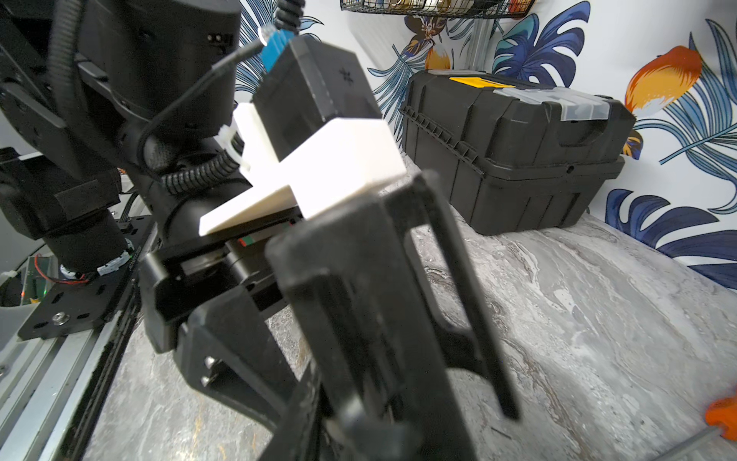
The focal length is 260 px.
Please report the distance between the lens and the spot at (x=659, y=362). -> About 0.259 metres.
Figure out whether the spot at (x=69, y=285) or the spot at (x=585, y=185) is nearer the camera. -> The spot at (x=69, y=285).
Relative to the camera, is the spot at (x=136, y=301) nearer than the spot at (x=510, y=190)? Answer yes or no. -> Yes.
When you look at this picture and think about how far things are from the camera, which would you say is nearer, the spot at (x=570, y=414) or the spot at (x=648, y=115)? -> The spot at (x=570, y=414).
how far is the spot at (x=136, y=301) from the spot at (x=585, y=185) in real life -> About 0.617 metres.
What's the length of the vector from the spot at (x=69, y=285) to the spot at (x=570, y=414)? -> About 0.522 metres.
